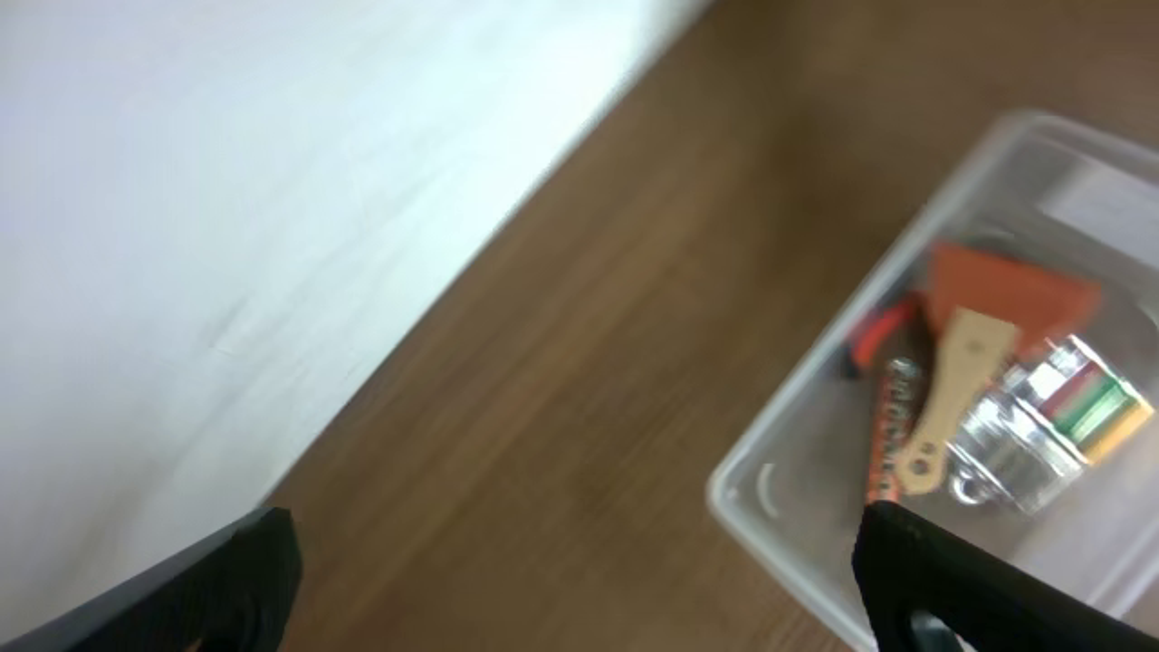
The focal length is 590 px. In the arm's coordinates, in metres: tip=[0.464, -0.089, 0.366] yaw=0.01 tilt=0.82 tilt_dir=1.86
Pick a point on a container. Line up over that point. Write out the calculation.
Container: at (1047, 200)
Going straight down, the gripper lands at: (723, 525)
Gap right in the picture ≈ 0.228 m
Gap up in the picture ≈ 0.205 m
Picture right, in the arm's axes = (cos(yaw), sin(yaw)) = (cos(0.01), sin(0.01)) = (1.000, 0.010)
Picture up, in the arm's axes = (-sin(yaw), cos(yaw)) = (-0.010, 1.000)
Move = gap right × picture right + gap up × picture up = 0.228 × (1.000, 0.010) + 0.205 × (-0.010, 1.000) = (0.226, 0.207) m
New position = tip + move = (0.464, -0.089) + (0.226, 0.207) = (0.690, 0.118) m
Length of the move = √(0.226² + 0.207²) = 0.306 m
Already lined up (within 0.02 m)? 0.306 ≥ 0.02, so no
